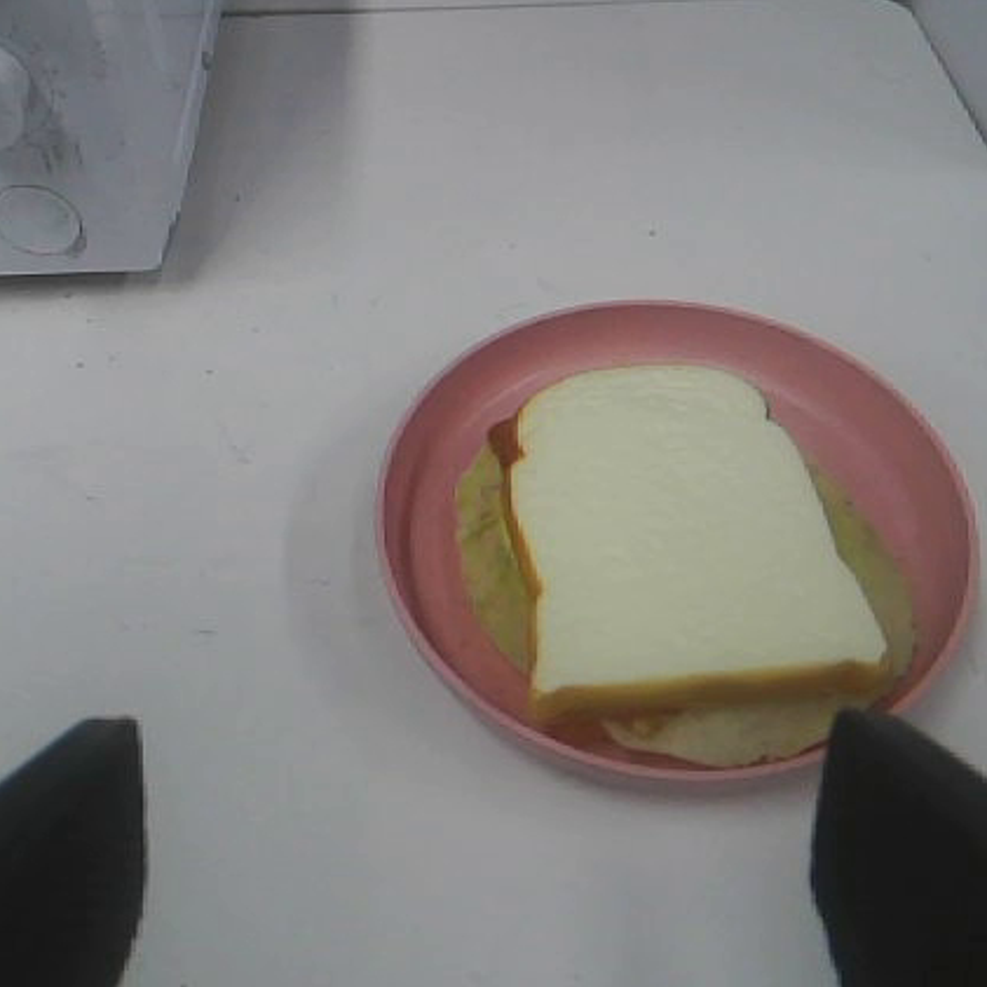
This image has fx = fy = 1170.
Closer to the jaws, the pink plate near (432, 460) or is it the sandwich near (681, 566)?
The sandwich
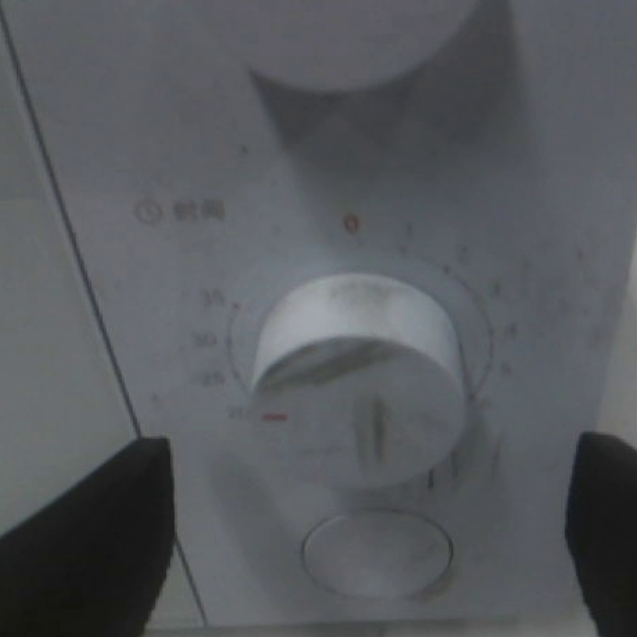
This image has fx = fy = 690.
Closer to the jaws, the round button near (378, 553) or is it the timer knob near (355, 381)?
The timer knob
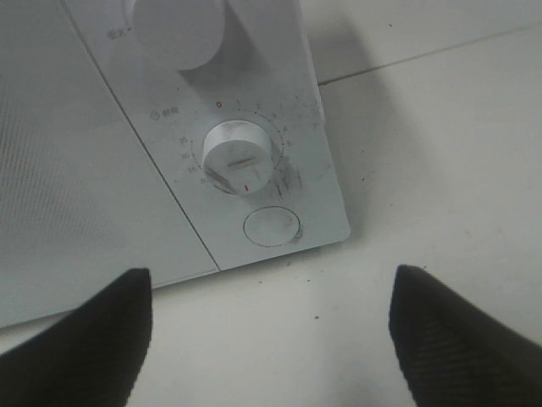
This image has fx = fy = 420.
Closer to the jaws, the timer dial near (238, 156) or is it the round button near (273, 227)?
The timer dial
